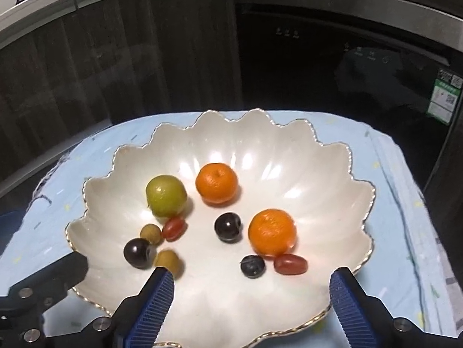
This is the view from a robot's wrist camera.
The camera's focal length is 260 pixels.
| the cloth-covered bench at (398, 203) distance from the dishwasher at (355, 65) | 29.0 cm |
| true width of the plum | 2.8 cm |
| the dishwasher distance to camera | 42.1 cm |
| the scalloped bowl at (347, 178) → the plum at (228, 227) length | 12.3 cm |
